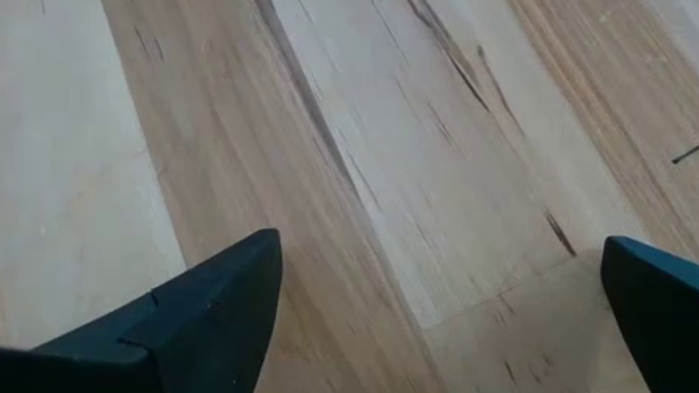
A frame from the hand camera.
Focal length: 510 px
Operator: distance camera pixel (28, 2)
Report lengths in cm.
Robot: 15.9 cm.
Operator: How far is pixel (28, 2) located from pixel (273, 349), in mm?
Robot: 128 mm.
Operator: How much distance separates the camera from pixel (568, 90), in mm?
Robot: 121 mm.
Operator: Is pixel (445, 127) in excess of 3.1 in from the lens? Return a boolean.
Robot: True
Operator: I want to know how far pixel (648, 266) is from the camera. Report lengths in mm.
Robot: 87 mm.
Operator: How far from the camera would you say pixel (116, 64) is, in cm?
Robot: 14.8 cm.
